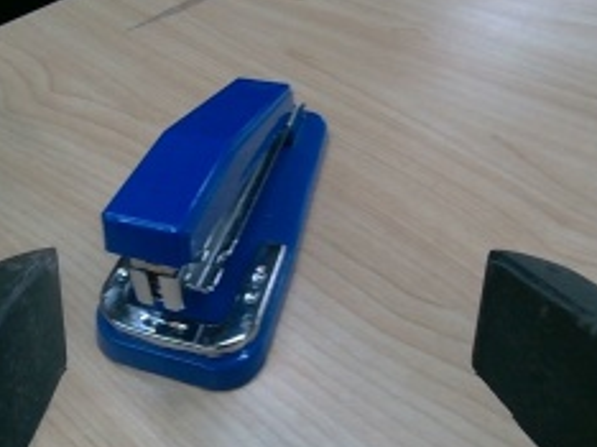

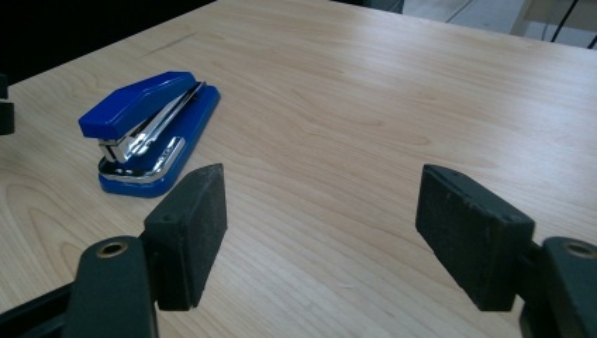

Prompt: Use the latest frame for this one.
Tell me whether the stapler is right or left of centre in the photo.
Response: left

